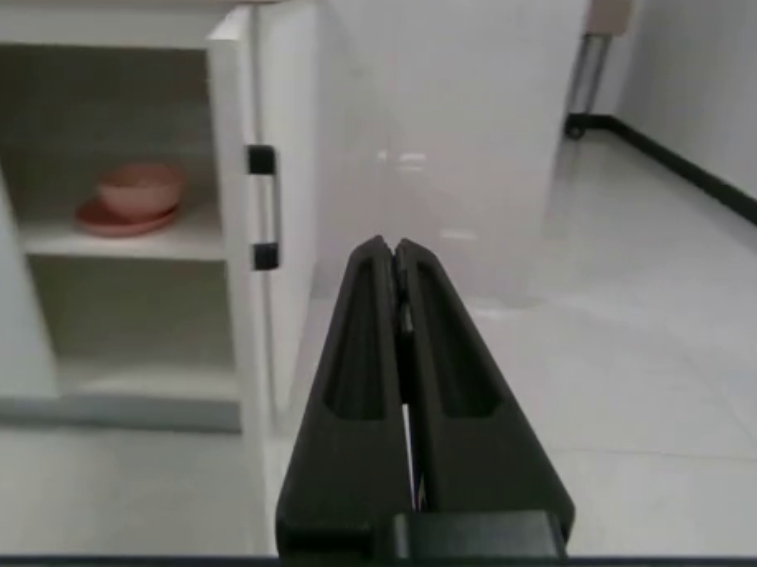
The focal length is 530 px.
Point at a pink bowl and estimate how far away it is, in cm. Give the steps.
Location: (139, 188)
Edges: (99, 192), (182, 192)
Apparent span = 182 − 99 = 83 px
True span ≈ 12.7 cm
Distance = focal length × true span ÷ apparent span = 530 × 12.7 ÷ 83 = 81.1 cm
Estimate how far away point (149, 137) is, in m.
1.175
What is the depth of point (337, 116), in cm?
127.4
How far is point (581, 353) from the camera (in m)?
1.216
